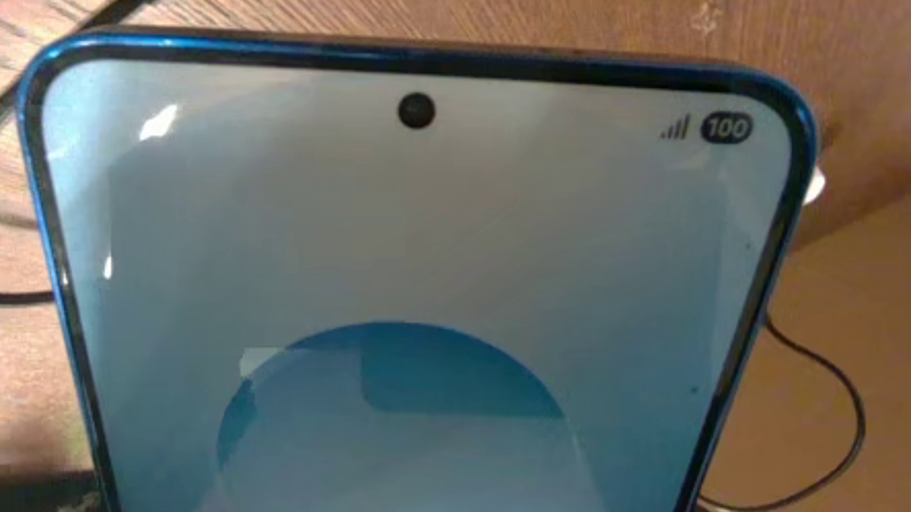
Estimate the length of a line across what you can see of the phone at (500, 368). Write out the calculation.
Actual size: about 7.9 cm
Endpoints: (68, 341), (735, 383)
Size in pixels = sqrt((735 - 68)^2 + (383 - 341)^2) = 668 px
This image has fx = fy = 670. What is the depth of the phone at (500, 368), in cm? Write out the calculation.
Distance = focal length * actual size / size in pixels = 670 * 7.9 / 668 = 7.9 cm
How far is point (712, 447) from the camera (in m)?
0.084
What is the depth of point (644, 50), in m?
0.257
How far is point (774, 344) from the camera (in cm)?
76.9
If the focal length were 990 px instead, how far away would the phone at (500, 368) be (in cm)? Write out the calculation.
Distance = focal length * actual size / size in pixels = 990 * 7.9 / 668 = 11.7 cm
